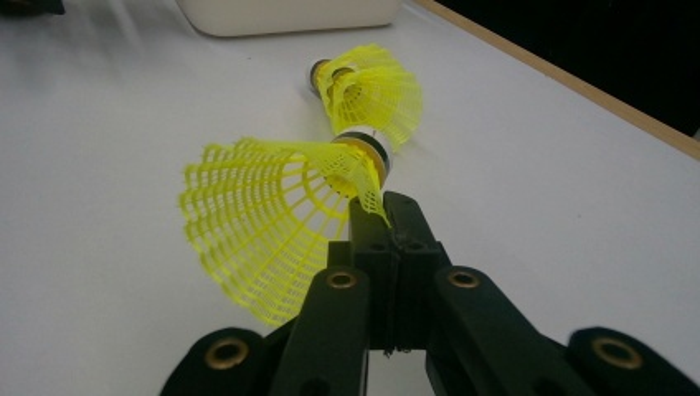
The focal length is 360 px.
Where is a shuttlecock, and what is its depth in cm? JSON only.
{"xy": [365, 86], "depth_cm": 25.1}
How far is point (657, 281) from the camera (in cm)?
20.8
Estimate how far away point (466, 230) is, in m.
0.21
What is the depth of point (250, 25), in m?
0.35
